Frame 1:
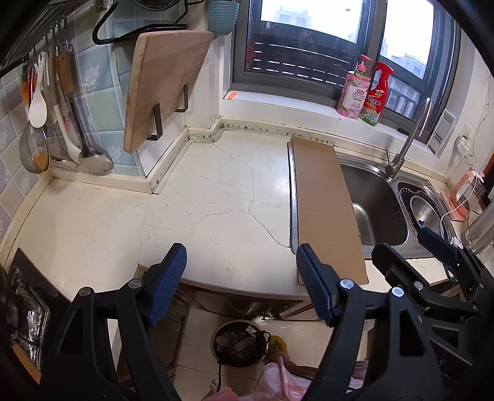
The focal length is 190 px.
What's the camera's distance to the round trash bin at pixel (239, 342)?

The round trash bin at pixel (239, 342) sits about 70.7 centimeters away.

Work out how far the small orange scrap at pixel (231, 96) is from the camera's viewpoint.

The depth is 66.9 centimeters.

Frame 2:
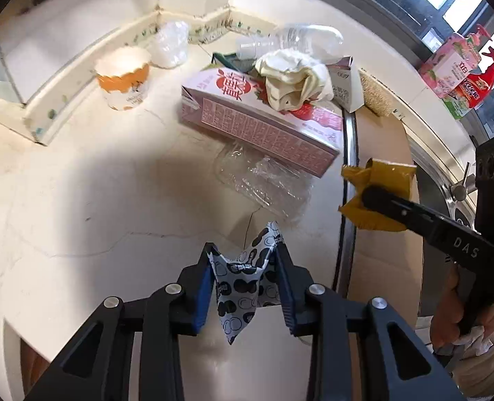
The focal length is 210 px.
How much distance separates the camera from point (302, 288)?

Around 7.8 centimeters.

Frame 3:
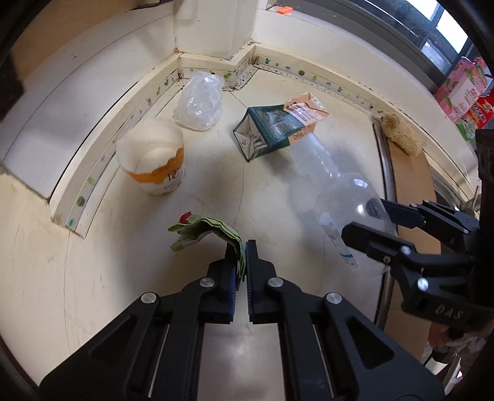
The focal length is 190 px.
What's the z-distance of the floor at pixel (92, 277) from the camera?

Close to 11.5 centimeters.

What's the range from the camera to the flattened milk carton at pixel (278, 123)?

Around 15.5 centimeters.

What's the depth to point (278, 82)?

26.2 centimeters.

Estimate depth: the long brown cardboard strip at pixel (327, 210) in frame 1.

Looks like 44.6 centimeters.

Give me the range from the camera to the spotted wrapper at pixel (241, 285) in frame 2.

Approximately 10.5 centimeters.

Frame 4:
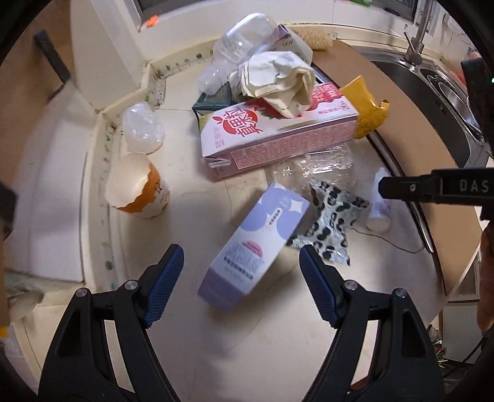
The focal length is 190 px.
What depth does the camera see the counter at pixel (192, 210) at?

It's 20.0 centimeters away.

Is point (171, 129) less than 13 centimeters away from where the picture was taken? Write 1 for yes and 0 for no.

0

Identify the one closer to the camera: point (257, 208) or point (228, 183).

Point (257, 208), it seems.

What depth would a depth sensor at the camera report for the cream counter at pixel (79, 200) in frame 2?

I'd say 13.9 centimeters.

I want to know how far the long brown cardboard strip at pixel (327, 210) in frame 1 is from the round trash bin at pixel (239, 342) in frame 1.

About 74.8 centimeters apart.

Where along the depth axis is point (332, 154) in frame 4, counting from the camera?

Close to 19.3 centimeters.

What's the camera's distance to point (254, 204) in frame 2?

Estimated at 18.6 centimeters.

